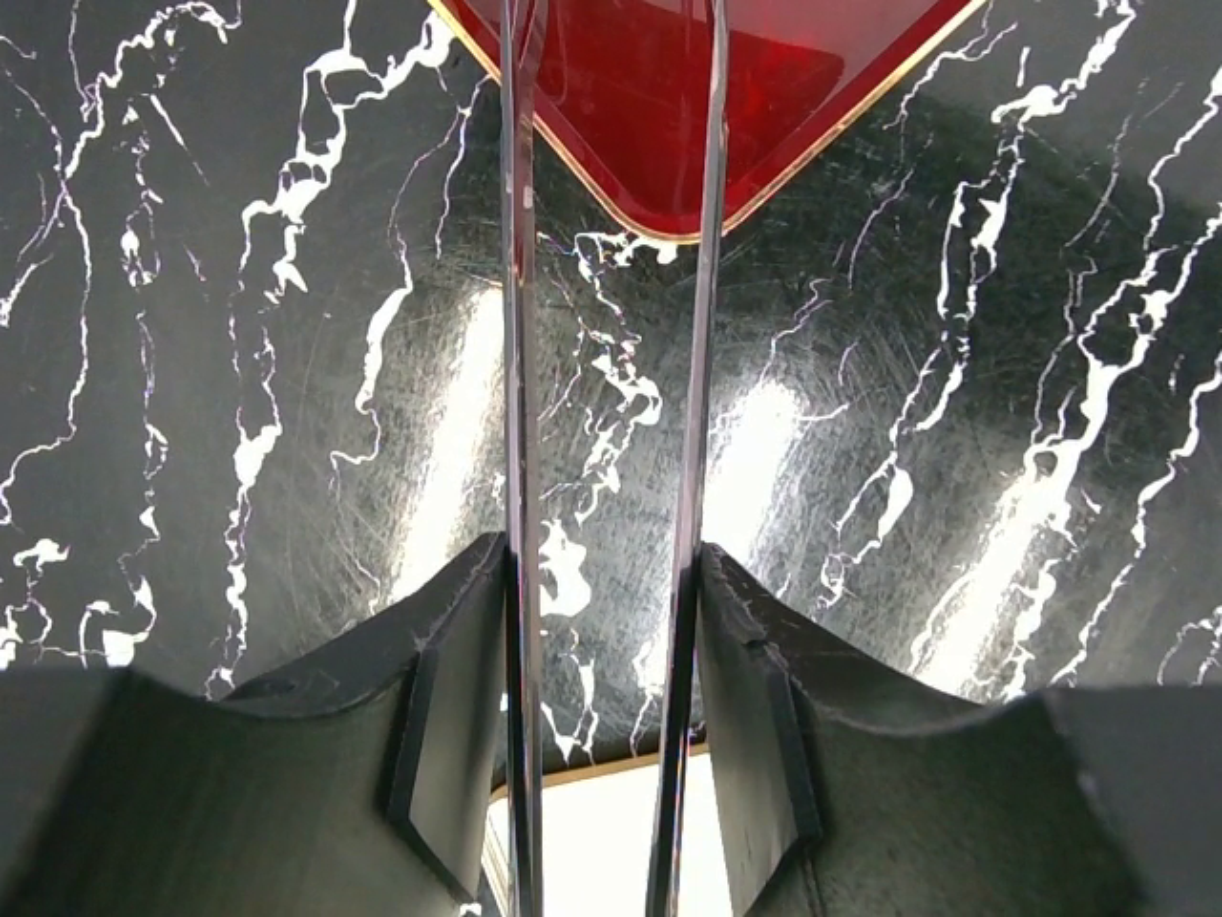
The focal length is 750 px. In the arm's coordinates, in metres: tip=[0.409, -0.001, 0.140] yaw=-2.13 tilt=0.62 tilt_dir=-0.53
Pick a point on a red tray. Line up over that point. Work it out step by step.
Red tray: at (671, 96)
Where the gripper would land: (616, 433)
Gap right in the picture ≈ 0.016 m
Gap up in the picture ≈ 0.112 m
Picture right, in the arm's axes = (cos(yaw), sin(yaw)) = (cos(-2.13), sin(-2.13)) = (-0.531, -0.848)
Picture up, in the arm's axes = (-sin(yaw), cos(yaw)) = (0.848, -0.531)
Move = gap right × picture right + gap up × picture up = 0.016 × (-0.531, -0.848) + 0.112 × (0.848, -0.531) = (0.086, -0.073) m
Goal = tip + move = (0.409, -0.001) + (0.086, -0.073) = (0.495, -0.074) m
Distance to move = √(0.086² + (-0.073)²) = 0.113 m
Lined up before moving (within 0.02 m)? 0.113 ≥ 0.02, so no
